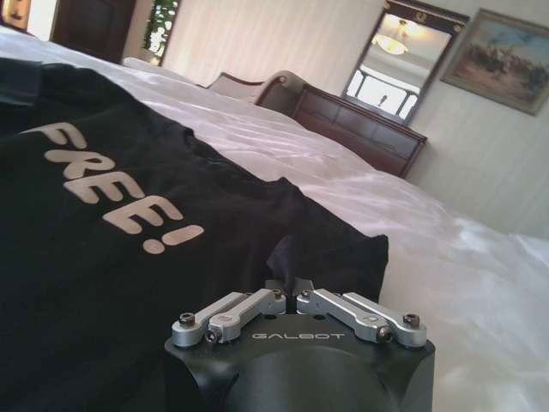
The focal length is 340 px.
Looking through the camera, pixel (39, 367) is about 0.137m away.
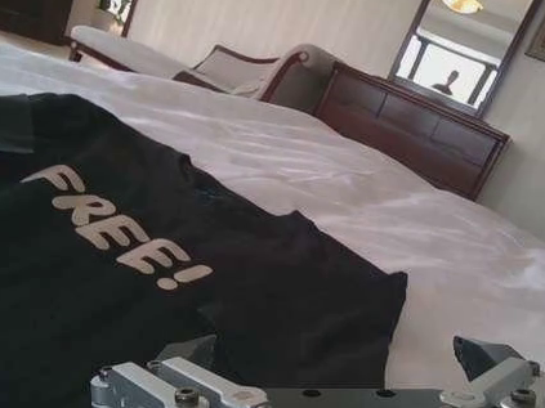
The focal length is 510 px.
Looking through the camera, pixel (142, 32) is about 4.454m away.
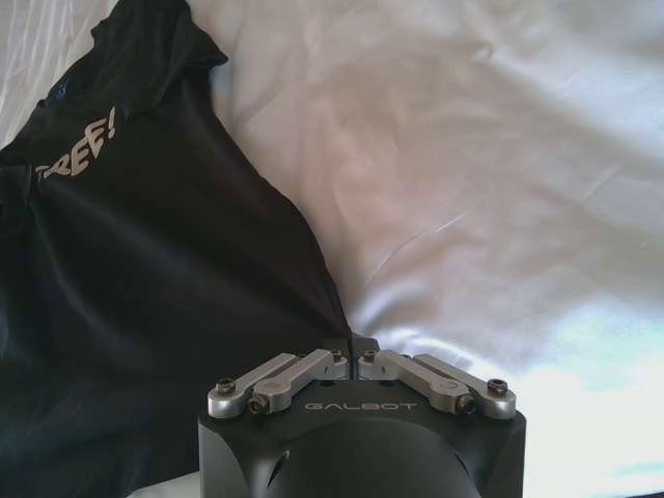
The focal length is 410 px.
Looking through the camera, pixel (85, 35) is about 0.656m away.
